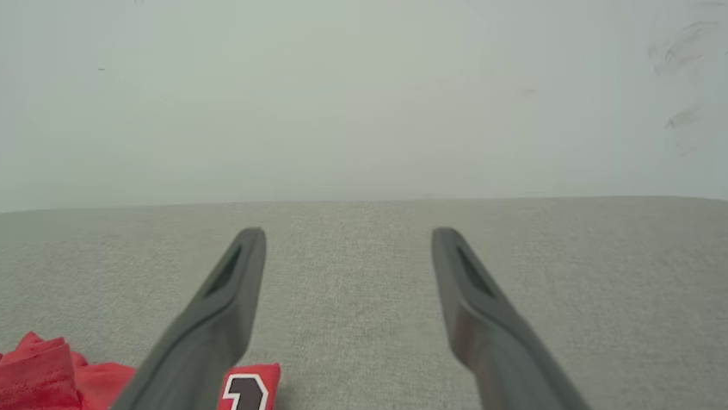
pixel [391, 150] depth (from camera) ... 0.665 meters
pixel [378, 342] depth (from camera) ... 0.280 meters
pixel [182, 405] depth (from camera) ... 0.063 meters
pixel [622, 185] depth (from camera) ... 0.639 meters
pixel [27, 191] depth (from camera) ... 0.809 meters
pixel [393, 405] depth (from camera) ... 0.238 meters
